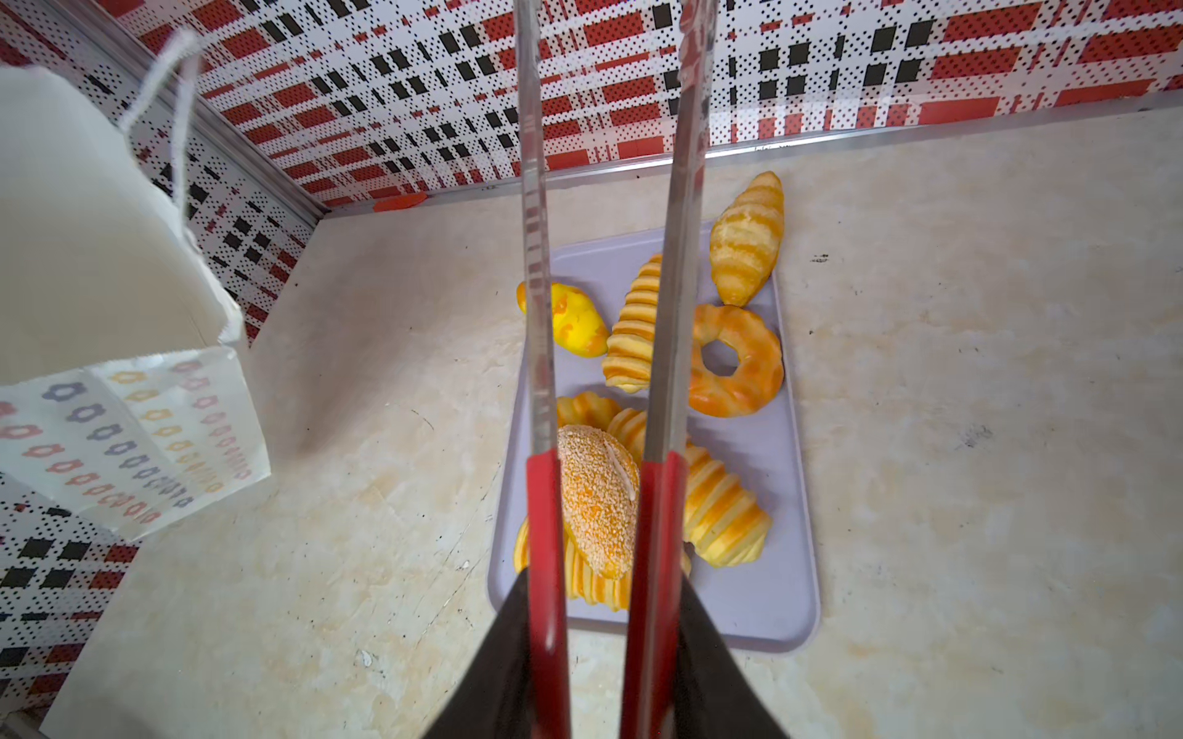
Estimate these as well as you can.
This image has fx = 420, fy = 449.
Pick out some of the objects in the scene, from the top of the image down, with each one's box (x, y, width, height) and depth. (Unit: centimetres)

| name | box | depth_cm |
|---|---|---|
| croissant | [710, 172, 74, 135] | 38.6 |
| purple tray | [488, 223, 333, 429] | 30.3 |
| croissant | [602, 254, 60, 140] | 38.6 |
| yellow bread | [516, 282, 93, 76] | 42.3 |
| croissant | [608, 408, 163, 159] | 28.8 |
| striped bread roll | [606, 408, 41, 58] | 34.8 |
| sesame bread bun | [558, 425, 82, 155] | 29.1 |
| yellow bread | [514, 520, 177, 91] | 31.9 |

